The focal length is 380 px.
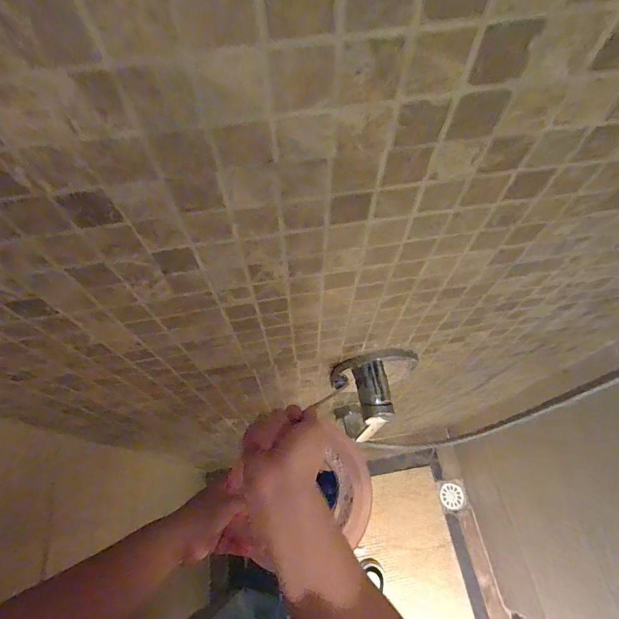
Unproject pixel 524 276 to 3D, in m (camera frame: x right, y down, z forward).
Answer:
(0.200, -0.031, 0.350)

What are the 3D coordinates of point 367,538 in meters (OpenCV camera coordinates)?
(0.199, 0.780, 1.282)

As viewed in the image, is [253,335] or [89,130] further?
[253,335]

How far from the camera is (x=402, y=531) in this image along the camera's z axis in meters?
1.29

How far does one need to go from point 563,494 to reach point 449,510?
53.9 centimetres

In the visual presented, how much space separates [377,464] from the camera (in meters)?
1.34

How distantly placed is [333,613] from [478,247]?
32.5cm

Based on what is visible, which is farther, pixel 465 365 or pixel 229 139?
pixel 465 365

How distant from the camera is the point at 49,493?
1.706 ft

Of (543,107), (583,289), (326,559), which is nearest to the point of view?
(543,107)

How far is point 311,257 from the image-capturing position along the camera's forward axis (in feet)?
0.87

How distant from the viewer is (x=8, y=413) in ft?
1.47

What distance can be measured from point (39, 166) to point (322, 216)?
141 mm

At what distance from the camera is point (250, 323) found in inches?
13.65

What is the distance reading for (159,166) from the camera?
17.7cm

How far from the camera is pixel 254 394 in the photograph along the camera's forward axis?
557 mm

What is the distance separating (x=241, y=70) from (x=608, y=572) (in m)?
1.10

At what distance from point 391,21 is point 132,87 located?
0.10 meters

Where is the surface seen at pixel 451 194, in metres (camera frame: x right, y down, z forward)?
(0.086, -0.069, 0.228)

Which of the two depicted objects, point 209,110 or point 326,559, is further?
point 326,559

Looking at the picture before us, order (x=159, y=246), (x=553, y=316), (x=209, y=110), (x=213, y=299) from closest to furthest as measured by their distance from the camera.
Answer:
1. (x=209, y=110)
2. (x=159, y=246)
3. (x=213, y=299)
4. (x=553, y=316)

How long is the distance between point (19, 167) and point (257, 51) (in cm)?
11.7

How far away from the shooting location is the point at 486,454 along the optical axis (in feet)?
4.11
